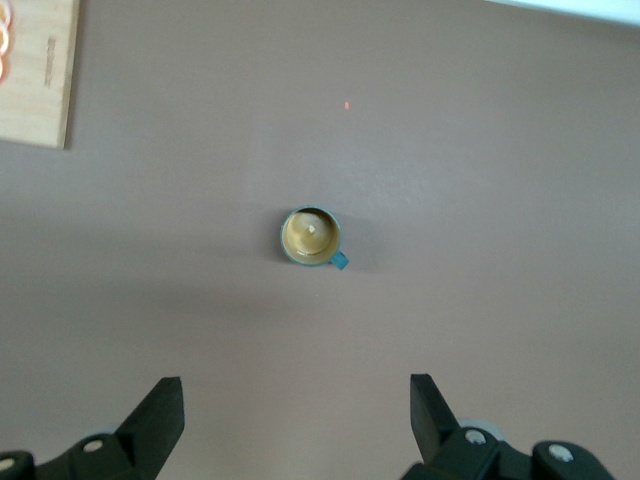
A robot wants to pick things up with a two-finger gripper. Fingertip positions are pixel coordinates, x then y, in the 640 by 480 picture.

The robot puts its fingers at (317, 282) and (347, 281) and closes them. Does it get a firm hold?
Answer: No

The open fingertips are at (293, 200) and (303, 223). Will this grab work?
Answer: Yes

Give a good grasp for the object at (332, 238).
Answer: [[316, 240], [346, 239]]

